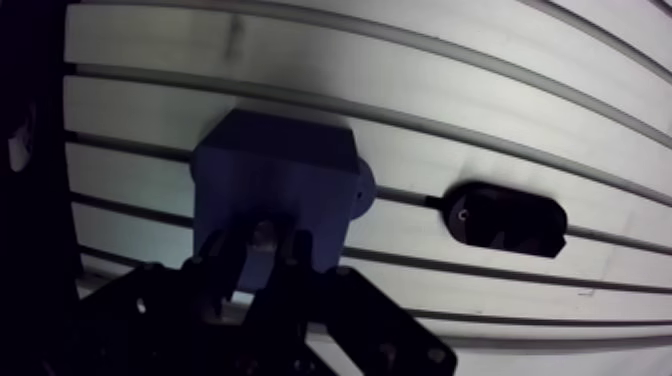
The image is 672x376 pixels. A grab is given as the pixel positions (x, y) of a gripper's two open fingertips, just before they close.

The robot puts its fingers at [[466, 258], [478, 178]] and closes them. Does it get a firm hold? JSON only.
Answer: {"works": true}

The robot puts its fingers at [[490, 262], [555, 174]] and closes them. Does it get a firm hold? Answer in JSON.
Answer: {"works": true}

